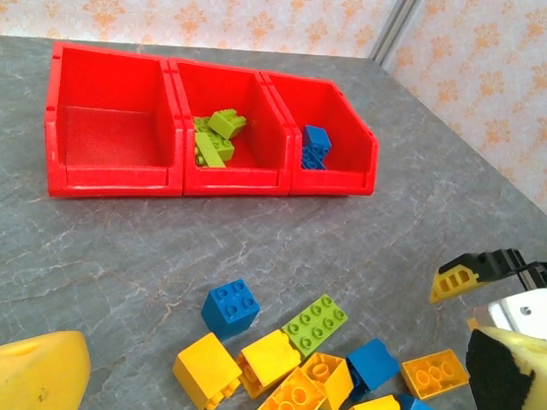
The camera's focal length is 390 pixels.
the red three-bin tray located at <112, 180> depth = 0.362 metres.
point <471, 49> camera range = 0.783 metres.
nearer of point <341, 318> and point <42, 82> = Point <341, 318>.
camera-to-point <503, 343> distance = 0.078 metres.
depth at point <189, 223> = 0.404 metres.
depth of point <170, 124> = 0.398 metres.
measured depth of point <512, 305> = 0.244 metres.
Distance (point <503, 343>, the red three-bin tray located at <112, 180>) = 0.349 metres.
